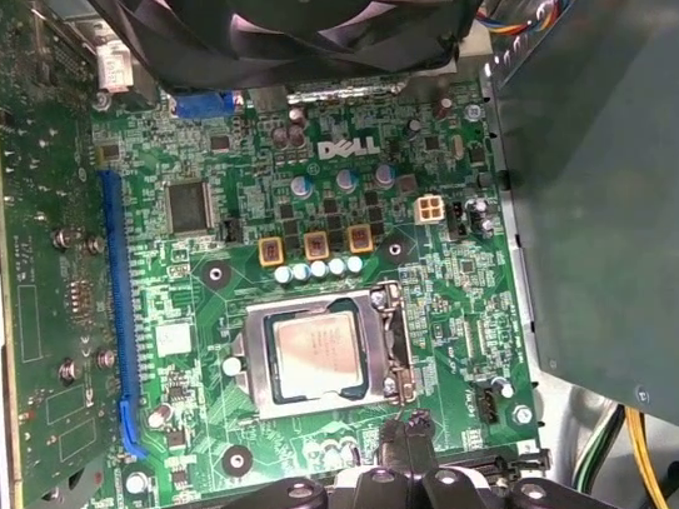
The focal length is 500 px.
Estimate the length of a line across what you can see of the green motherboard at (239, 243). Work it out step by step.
Actual span: about 17.9 cm
Edge pixels: (3, 257), (503, 228)
Span in the image = sqrt((503 - 3)^2 + (257 - 228)^2) = 501 px
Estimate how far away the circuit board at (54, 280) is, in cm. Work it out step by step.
Actual span: about 14.7 cm
Edge pixels: (40, 14), (66, 479)
Span in the image = sqrt((66 - 40)^2 + (479 - 14)^2) = 466 px
Depth = focal length * actual span / span in the image = 500 * 14.7 / 466 = 15.8 cm
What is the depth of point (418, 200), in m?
0.20
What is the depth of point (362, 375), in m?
0.20
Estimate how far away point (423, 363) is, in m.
0.21
